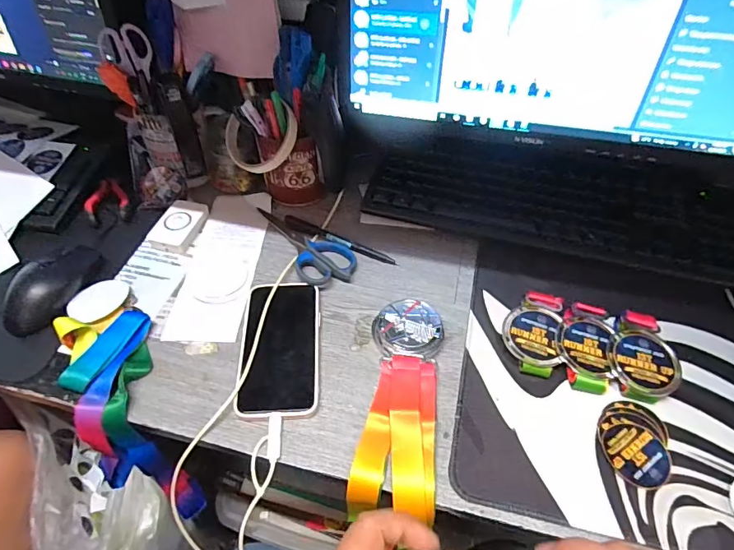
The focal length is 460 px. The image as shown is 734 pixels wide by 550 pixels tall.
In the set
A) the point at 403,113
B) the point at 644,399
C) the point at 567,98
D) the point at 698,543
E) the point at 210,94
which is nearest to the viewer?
the point at 698,543

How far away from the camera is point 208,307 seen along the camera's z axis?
0.475 metres

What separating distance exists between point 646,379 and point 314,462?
0.292 meters

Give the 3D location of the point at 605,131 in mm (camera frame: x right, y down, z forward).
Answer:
(248, -150, 488)

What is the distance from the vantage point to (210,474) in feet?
2.195

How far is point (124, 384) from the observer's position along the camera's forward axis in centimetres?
40.4

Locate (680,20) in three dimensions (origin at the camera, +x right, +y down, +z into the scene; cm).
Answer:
(27.8, -22.5, 41.6)

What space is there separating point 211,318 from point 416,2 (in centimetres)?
37.7

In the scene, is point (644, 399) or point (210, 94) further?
point (210, 94)

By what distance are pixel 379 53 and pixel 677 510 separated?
1.613 feet

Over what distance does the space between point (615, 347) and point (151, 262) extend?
48.4cm

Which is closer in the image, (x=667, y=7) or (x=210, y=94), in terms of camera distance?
(x=667, y=7)

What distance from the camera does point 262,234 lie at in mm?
544

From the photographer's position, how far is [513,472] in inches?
14.58

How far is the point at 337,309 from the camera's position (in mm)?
476

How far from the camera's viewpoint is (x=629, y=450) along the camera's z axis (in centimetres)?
37.9

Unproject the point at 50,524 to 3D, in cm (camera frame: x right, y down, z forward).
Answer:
(-35.4, 28.0, 50.3)

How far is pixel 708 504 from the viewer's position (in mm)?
353

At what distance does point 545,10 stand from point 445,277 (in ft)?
0.892

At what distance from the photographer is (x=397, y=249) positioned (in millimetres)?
543

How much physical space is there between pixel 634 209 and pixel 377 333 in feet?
1.087

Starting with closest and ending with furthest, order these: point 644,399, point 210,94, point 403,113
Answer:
point 644,399
point 403,113
point 210,94

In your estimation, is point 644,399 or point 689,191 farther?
point 689,191
